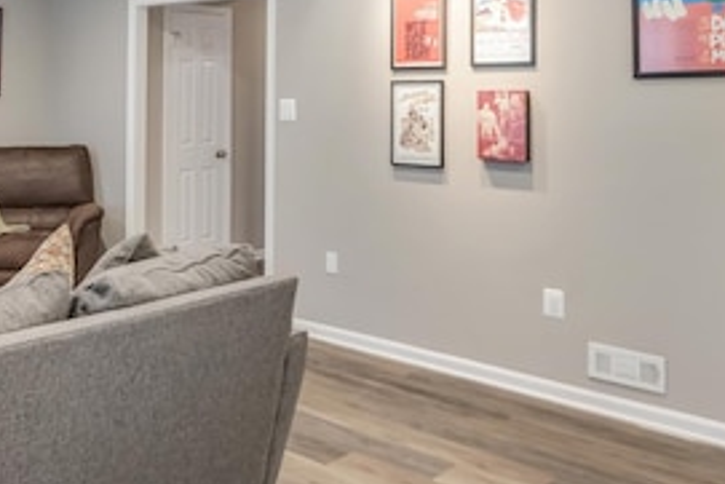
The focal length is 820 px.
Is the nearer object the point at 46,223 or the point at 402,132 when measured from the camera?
the point at 402,132

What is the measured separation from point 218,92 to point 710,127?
3.60 meters

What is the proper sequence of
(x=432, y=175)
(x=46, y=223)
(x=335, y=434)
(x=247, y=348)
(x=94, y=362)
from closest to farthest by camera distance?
(x=94, y=362)
(x=247, y=348)
(x=335, y=434)
(x=432, y=175)
(x=46, y=223)

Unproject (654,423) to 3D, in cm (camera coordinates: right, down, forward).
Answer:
(114, 71, 377)

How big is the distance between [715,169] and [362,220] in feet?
5.38

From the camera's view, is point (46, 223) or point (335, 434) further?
point (46, 223)

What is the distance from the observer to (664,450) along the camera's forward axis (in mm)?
3556

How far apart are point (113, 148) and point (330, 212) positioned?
6.14 feet

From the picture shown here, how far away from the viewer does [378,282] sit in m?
4.43

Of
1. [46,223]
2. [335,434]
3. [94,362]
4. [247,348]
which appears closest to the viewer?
[94,362]

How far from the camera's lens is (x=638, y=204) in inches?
147

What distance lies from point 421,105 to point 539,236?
0.83 metres

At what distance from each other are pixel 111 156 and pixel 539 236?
9.89ft

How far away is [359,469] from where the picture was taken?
3.11 meters

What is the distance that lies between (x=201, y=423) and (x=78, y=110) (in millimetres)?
4069

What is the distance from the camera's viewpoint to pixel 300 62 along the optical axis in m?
4.54

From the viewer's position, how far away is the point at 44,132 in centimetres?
586

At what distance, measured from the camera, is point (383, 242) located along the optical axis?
438 cm

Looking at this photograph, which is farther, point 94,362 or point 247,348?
point 247,348

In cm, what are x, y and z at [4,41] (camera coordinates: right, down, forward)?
(-257, -143, 543)

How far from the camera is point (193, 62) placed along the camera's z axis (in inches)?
229

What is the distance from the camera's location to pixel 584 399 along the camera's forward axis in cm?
393

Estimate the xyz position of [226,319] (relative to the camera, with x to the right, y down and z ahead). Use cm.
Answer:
(-37, 20, 222)
